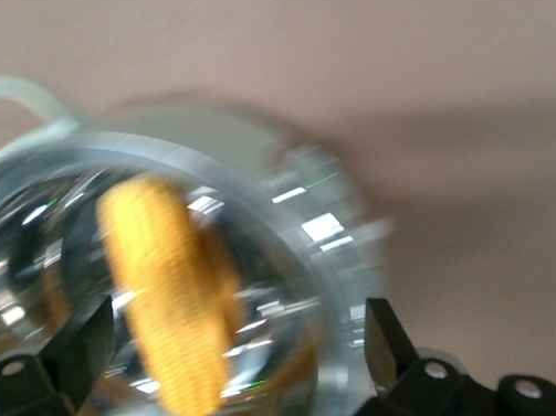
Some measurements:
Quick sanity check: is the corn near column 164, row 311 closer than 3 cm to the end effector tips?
nope

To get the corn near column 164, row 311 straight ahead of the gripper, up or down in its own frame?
down

